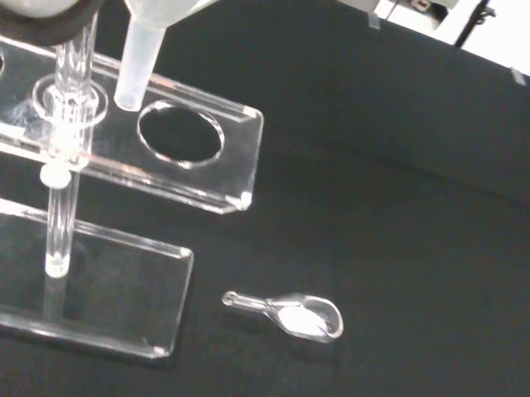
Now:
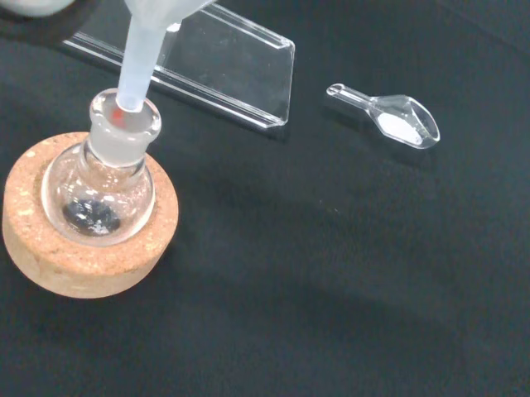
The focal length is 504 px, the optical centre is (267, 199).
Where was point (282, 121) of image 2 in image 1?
[167, 352]
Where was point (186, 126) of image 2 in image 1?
[63, 383]
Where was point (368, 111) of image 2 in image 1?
[265, 313]
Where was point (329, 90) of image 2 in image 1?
[223, 298]
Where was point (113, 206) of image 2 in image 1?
out of view
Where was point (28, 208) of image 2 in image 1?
out of view
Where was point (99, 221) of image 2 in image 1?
out of view
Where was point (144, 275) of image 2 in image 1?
out of view
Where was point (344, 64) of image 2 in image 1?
[248, 255]
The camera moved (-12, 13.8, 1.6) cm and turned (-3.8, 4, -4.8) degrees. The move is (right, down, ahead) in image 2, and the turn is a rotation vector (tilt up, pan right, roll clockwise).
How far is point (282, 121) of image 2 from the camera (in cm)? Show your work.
Same point in image 1: (167, 352)
Lens distortion: small
With the camera's turn undone = (167, 352) rotated by (3.8, -4, 4.8) degrees = (121, 308)
Parallax in y = 308 - 121 = 187 px
Pixels from centre = 308 - 199 = 109 px
Depth = (focal length * move down - pixels from centre * move ahead) / parallax = (504 * 13.8 - 109 * 1.6) / 187 = (6955.2 - 174.4) / 187 = 6780.8 / 187 = 36.3 cm
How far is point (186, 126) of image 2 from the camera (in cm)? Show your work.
Same point in image 1: (63, 383)
Lens distortion: small
With the camera's turn undone = (63, 383) rotated by (3.8, -4, 4.8) degrees = (12, 332)
Parallax in y = 332 - 126 = 206 px
Pixels from centre = 332 - 199 = 133 px
Depth = (focal length * move down - pixels from centre * move ahead) / parallax = (504 * 13.8 - 133 * 1.6) / 206 = (6955.2 - 212.8) / 206 = 6742.4 / 206 = 32.7 cm
